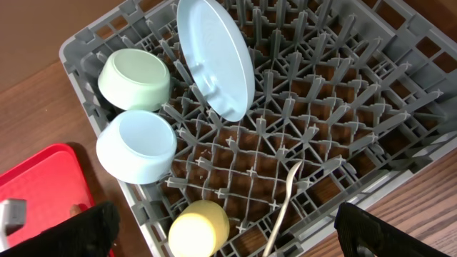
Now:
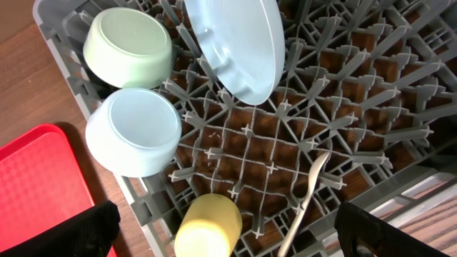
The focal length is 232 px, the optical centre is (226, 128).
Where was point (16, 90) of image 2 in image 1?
[34, 117]
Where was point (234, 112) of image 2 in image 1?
[222, 131]
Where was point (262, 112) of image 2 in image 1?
[245, 130]
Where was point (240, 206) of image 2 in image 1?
[228, 214]
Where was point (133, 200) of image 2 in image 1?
[133, 203]
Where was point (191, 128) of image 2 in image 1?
[185, 146]
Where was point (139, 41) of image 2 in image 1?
[144, 73]
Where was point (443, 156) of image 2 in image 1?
[396, 161]
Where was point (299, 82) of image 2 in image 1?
[276, 105]
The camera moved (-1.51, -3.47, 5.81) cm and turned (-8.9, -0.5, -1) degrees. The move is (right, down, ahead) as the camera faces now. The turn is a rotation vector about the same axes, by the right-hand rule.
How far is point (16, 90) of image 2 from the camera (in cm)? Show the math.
Same point in image 1: (34, 117)
Lens distortion: small
With the camera's turn undone = (34, 117) rotated by (8.9, 0.5, 1) degrees = (34, 77)
Shift in x = 34 - 16 = 18 px
Pixels from centre = 34 - 226 = -192 px
Depth = (focal length × move right - pixels from centre × move ahead) / shift = (232 × (-1.51) - (-192) × 5.81) / 18 = (-350.32 - (-1115.52)) / 18 = 765.2 / 18 = 42.5 cm
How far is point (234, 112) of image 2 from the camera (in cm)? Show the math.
Same point in image 1: (222, 131)
Lens distortion: small
With the camera's turn undone = (222, 131) rotated by (8.9, 0.5, 1) degrees = (224, 95)
Shift in y = 95 - 112 = -17 px
Pixels from centre = 95 - 128 = -33 px
Depth = (focal length × move down - pixels from centre × move ahead) / shift = (232 × (-3.47) - (-33) × 5.81) / (-17) = (-805.04 - (-191.73)) / (-17) = -613.31 / (-17) = 36.1 cm
